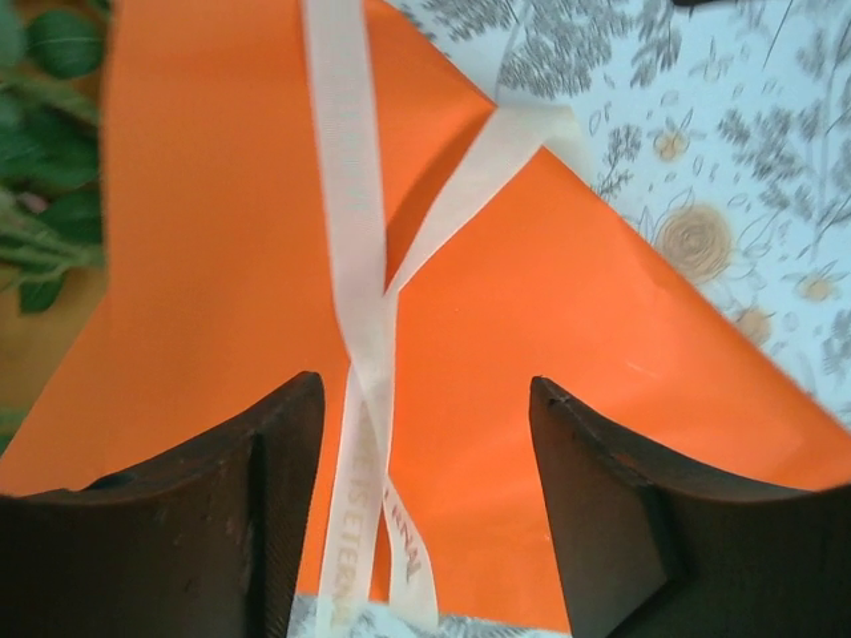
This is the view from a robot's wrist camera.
Q1. Looking at this photo directly, which side of the picture is the orange paper near x=217, y=309 on, left or right?
A) left
B) right
A1. A) left

Q2. Would the orange paper near x=217, y=309 appear on the left or right if this photo were shown mirrored?
A) right
B) left
A2. A) right

